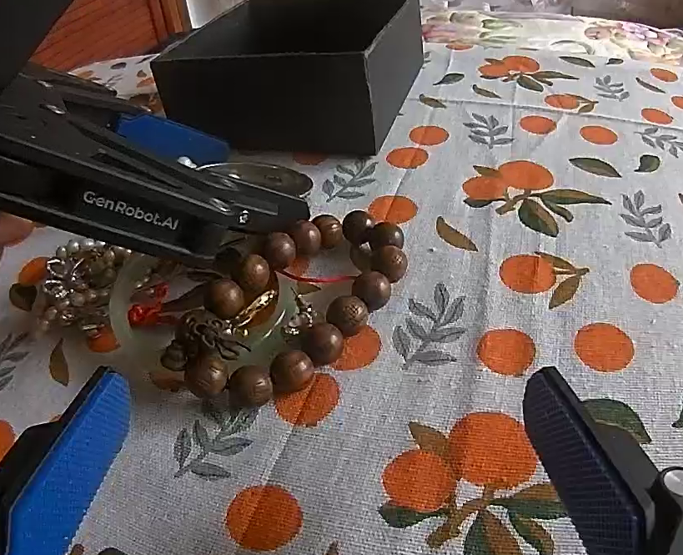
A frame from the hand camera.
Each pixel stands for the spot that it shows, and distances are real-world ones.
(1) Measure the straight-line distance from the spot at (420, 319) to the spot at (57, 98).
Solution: 14.6cm
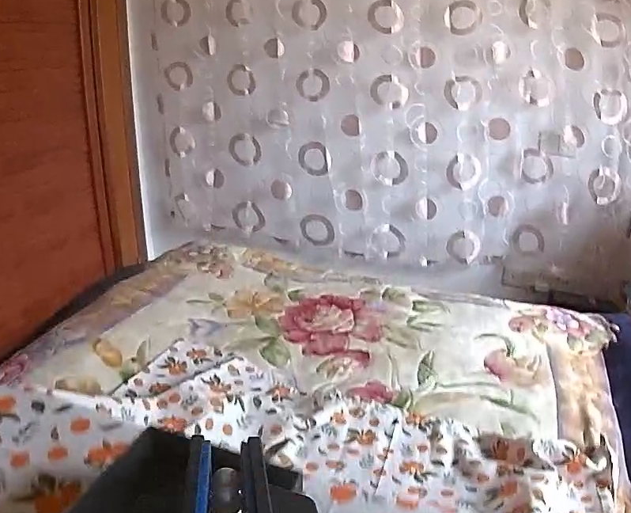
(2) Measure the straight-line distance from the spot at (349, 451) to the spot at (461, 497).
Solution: 20.7cm
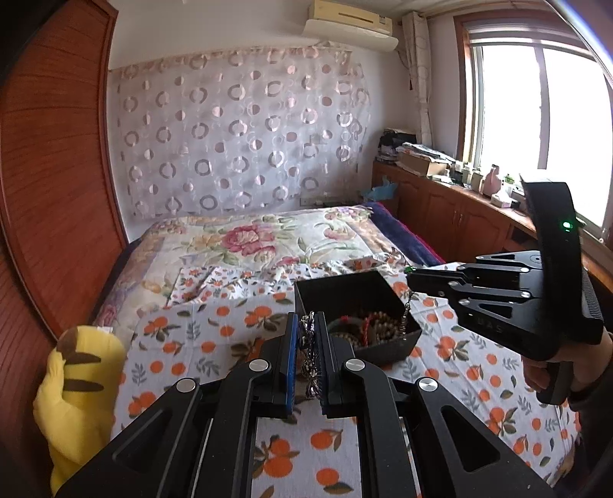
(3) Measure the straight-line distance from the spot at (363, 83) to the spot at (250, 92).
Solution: 102.9cm
